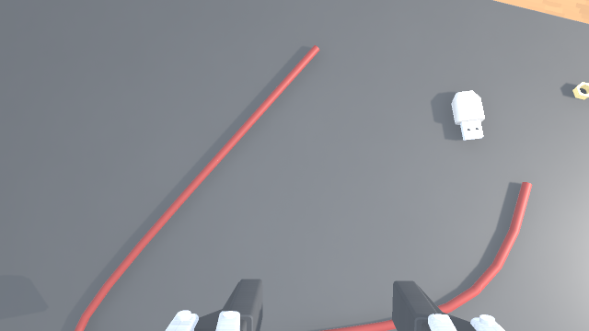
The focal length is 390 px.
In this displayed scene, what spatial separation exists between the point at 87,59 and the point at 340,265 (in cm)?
26.6

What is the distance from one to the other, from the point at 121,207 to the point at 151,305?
75mm

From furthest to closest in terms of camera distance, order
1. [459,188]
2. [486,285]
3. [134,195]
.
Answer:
[134,195] > [459,188] > [486,285]

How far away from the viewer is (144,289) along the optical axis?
10.78 inches

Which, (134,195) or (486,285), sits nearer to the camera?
(486,285)

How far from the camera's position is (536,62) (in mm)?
275

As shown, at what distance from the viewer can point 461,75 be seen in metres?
0.280

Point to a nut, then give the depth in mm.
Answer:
[579,93], 261 mm

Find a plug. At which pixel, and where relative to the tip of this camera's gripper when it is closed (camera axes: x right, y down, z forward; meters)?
(468,114), offset (0.103, -0.091, 0.099)

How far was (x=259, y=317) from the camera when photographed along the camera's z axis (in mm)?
154

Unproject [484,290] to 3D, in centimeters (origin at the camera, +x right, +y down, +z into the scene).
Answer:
(11.8, 7.7, 24.3)

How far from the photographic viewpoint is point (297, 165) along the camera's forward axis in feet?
0.921

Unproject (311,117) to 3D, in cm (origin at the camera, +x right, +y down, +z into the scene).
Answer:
(1.3, -3.5, 28.9)

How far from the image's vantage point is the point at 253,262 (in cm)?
26.8

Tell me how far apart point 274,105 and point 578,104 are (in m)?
0.208

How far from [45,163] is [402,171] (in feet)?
0.899

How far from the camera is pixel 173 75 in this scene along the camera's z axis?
31.4 cm

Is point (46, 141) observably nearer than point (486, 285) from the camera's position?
No

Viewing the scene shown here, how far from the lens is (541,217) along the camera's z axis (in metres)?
0.249
